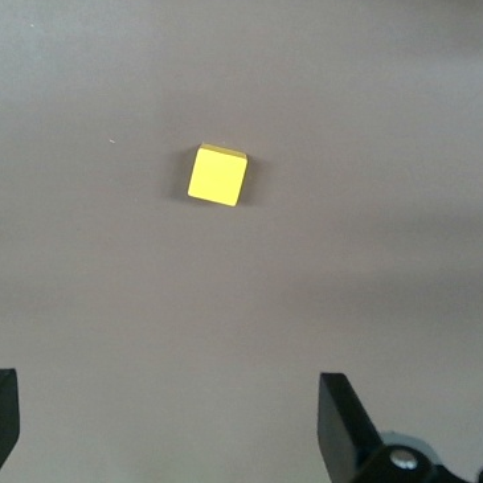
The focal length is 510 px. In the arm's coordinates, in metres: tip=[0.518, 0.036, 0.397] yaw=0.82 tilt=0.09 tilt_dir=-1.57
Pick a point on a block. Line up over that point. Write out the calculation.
Block: at (220, 167)
Spot straight below the gripper: (216, 196)
Error right in the picture ≈ 0.005 m
Error up in the picture ≈ 0.029 m
Picture right, in the arm's axes = (cos(yaw), sin(yaw)) = (cos(0.82), sin(0.82)) = (0.682, 0.731)
Picture up, in the arm's axes = (-sin(yaw), cos(yaw)) = (-0.731, 0.682)
Move = error right × picture right + error up × picture up = 0.005 × (0.682, 0.731) + 0.029 × (-0.731, 0.682) = (-0.018, 0.023) m
Goal = tip + move = (0.518, 0.036) + (-0.018, 0.023) = (0.500, 0.059) m
Length of the move = √((-0.018)² + 0.023²) = 0.029 m
Lined up already (within 0.02 m)? 0.029 ≥ 0.02, so no
